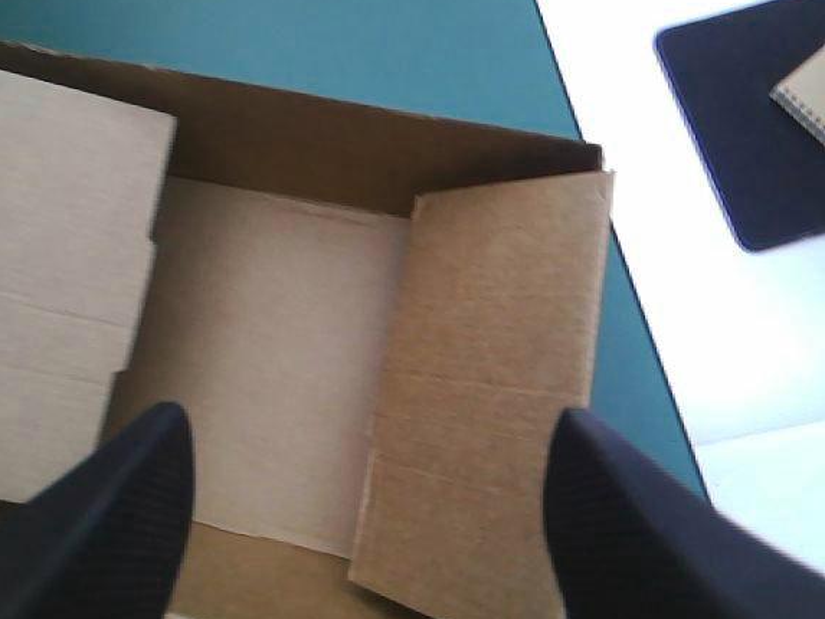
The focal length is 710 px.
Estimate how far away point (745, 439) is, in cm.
39.3
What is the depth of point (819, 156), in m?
0.433
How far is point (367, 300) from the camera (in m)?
0.376
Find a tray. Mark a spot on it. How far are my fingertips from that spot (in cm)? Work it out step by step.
Where the fingertips would meet: at (370, 455), depth ~ 12.2 cm
Tray: at (745, 127), depth ~ 44.2 cm
Forward = object depth - fingertip depth = 44.2 - 12.2 = 32.0 cm
Right of the fingertips ~ 23.4 cm
Down from the fingertips ~ -11.9 cm
Straight-line distance = sqrt(forward**2 + right**2 + down**2) = sqrt(32.0**2 + 23.4**2 + (-11.9)**2) = 41.4 cm
